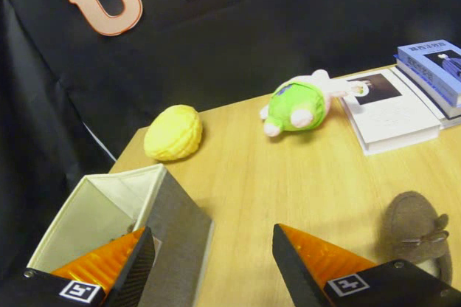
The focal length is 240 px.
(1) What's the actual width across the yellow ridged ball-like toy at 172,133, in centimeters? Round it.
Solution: about 15 cm
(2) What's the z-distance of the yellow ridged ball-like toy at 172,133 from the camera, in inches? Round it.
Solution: about 23 in
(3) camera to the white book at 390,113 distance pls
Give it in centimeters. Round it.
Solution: about 38 cm
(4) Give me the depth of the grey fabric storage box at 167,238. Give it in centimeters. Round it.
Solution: about 28 cm
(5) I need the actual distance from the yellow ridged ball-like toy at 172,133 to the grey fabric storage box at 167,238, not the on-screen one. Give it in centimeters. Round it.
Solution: about 34 cm
